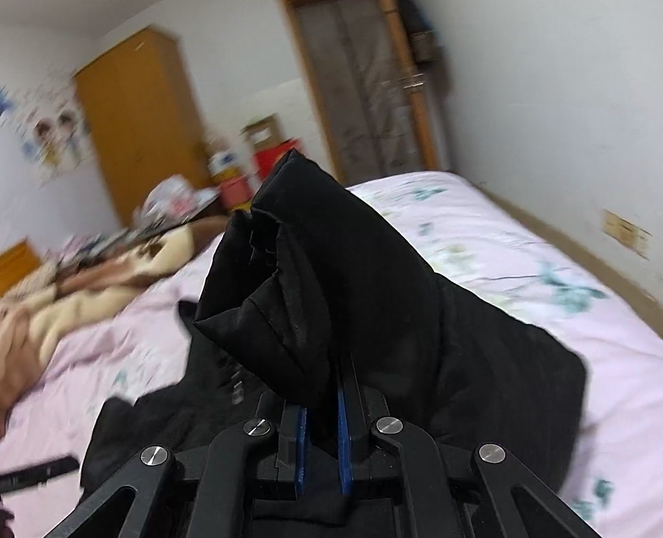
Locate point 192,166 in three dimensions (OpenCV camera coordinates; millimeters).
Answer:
(-1010, -758, 2209)

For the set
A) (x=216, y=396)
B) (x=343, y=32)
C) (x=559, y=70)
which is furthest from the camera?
(x=343, y=32)

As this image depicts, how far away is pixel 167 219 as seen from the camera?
75.47 inches

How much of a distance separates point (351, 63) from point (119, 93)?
1.995m

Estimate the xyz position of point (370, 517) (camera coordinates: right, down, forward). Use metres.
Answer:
(0.035, 0.211, 0.224)

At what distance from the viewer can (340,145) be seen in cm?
290.8

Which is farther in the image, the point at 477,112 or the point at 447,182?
the point at 477,112

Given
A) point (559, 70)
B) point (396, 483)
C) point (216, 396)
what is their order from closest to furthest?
point (396, 483)
point (216, 396)
point (559, 70)

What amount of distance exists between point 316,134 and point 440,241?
7.643ft

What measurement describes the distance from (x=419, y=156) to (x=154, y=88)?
2.402 m

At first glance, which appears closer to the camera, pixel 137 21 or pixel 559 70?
pixel 559 70

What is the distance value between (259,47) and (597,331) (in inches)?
116.73

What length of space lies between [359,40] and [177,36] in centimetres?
164.6

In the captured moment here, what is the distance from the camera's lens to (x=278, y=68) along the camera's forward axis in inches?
94.95

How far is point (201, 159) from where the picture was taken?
2.367 meters

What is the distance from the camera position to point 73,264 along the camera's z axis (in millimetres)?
1306

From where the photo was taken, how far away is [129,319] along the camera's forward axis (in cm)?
73.6

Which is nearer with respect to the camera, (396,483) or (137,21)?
(396,483)

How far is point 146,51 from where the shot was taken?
5.892ft

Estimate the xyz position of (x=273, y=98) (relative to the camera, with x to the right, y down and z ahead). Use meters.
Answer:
(-0.480, -1.438, 2.513)

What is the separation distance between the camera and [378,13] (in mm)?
2390

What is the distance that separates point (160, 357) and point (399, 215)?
658mm

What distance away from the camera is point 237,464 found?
0.061 meters
